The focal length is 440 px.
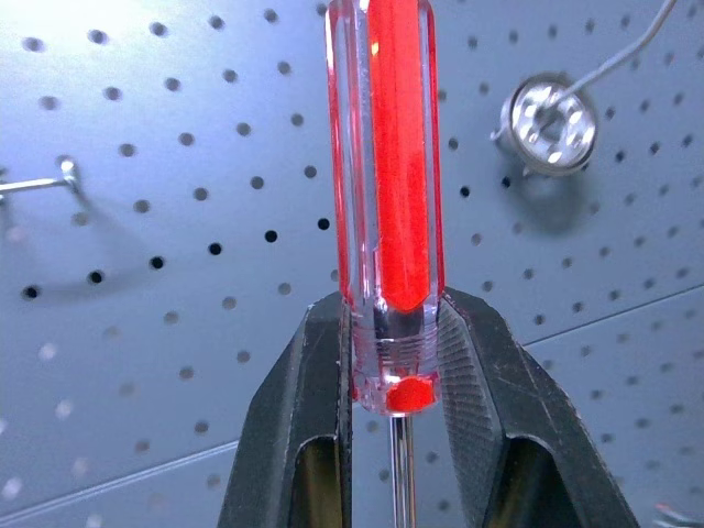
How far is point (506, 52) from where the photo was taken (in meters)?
0.238

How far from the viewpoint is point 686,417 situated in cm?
27.1

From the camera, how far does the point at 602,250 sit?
0.843ft

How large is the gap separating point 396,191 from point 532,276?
18.4 cm

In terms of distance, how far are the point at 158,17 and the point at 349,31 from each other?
0.532 feet

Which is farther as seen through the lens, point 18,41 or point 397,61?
point 18,41

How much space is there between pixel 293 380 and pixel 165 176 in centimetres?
16.8

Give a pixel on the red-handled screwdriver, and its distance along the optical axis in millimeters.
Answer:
(387, 165), 89 millimeters

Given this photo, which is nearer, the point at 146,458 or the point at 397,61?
the point at 397,61

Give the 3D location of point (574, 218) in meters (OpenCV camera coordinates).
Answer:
(0.130, -0.028, 0.252)

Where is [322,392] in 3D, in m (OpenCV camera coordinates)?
(-0.004, 0.019, 0.066)

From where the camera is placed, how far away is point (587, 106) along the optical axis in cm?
22.5

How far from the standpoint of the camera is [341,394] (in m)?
0.066

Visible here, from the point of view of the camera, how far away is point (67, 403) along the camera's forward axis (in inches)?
7.75

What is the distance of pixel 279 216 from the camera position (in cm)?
21.6

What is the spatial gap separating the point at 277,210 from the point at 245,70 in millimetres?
70

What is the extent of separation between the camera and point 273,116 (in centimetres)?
21.5

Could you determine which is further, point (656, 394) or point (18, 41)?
point (656, 394)
